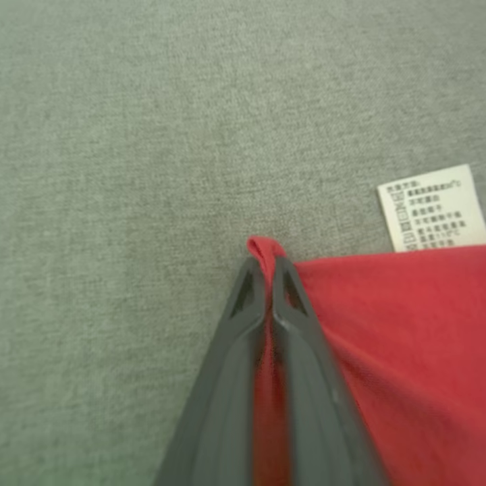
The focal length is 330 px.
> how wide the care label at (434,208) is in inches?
1.2 in
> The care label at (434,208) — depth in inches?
3.8 in
